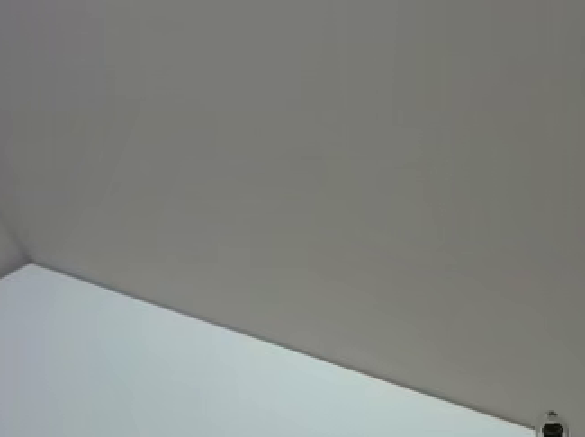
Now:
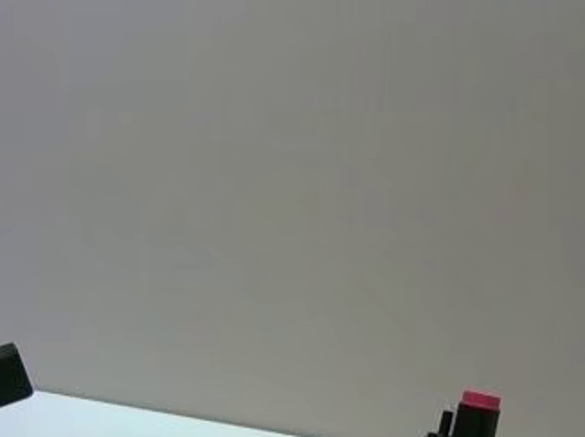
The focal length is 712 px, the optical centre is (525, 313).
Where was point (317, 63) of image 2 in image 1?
[493, 82]
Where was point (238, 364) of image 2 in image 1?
[432, 351]
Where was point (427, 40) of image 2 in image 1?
out of view
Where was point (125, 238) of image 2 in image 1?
[318, 230]
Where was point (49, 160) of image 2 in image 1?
[242, 154]
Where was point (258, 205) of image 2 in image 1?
[440, 217]
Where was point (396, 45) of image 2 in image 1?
[583, 69]
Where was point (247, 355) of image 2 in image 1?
[440, 345]
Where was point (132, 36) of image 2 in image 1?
[300, 42]
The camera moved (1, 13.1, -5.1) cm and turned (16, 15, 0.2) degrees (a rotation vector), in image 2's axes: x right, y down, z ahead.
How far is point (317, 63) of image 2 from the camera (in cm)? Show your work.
In image 1: (493, 82)
Lens distortion: small
Corrected for the turn = (493, 82) rotated by (-16, -15, -0.2) degrees = (304, 284)
Parallax in y = 284 - 63 = 221 px
Pixels from centre = 284 - 313 = -29 px
Depth = (focal length * move down - pixels from centre * move ahead) / parallax = (712 * 13.1 - (-29) * (-5.1)) / 221 = (9327.2 - 147.9) / 221 = 9179.3 / 221 = 41.5 cm
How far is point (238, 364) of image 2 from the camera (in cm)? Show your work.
In image 1: (432, 351)
Lens distortion: small
Corrected for the turn = (432, 351) rotated by (-16, -15, -0.2) degrees = (218, 572)
Parallax in y = 572 - 364 = 208 px
Pixels from centre = 572 - 313 = 259 px
Depth = (focal length * move down - pixels from centre * move ahead) / parallax = (712 * 13.1 - 259 * (-5.1)) / 208 = (9327.2 - (-1320.9)) / 208 = 10648.1 / 208 = 51.2 cm
